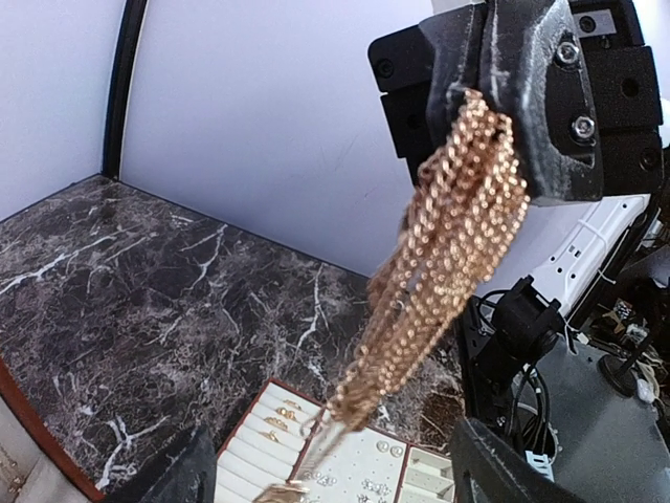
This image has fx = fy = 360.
Pixel x=355, y=268 sits 26.2 in from the camera.
Measured from the camera, pixel x=298, y=377 is 14.6 in away.
Depth-wise, pixel x=261, y=86 exceeds pixel x=418, y=15 by 4.0 in.
In camera coordinates, pixel x=47, y=182 has a depth of 19.7 in.
The camera sees pixel x=74, y=108 at a depth of 19.6 in.
The distance between the lens and pixel x=32, y=190 is 18.5 in.
